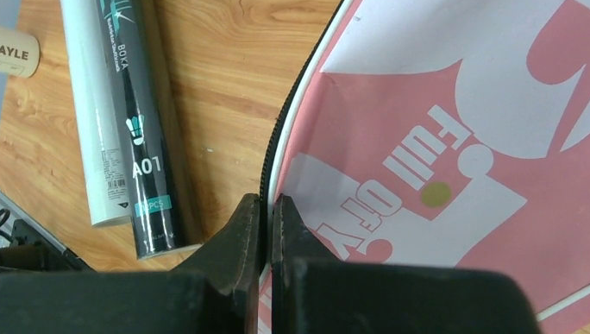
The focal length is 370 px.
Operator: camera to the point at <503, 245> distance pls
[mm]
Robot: about 178 millimeters
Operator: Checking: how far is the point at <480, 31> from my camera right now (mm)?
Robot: about 148 millimeters
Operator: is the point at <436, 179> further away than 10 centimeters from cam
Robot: yep
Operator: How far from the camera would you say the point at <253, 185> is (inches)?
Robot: about 14.0 inches
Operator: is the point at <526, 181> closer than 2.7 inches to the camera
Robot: nope
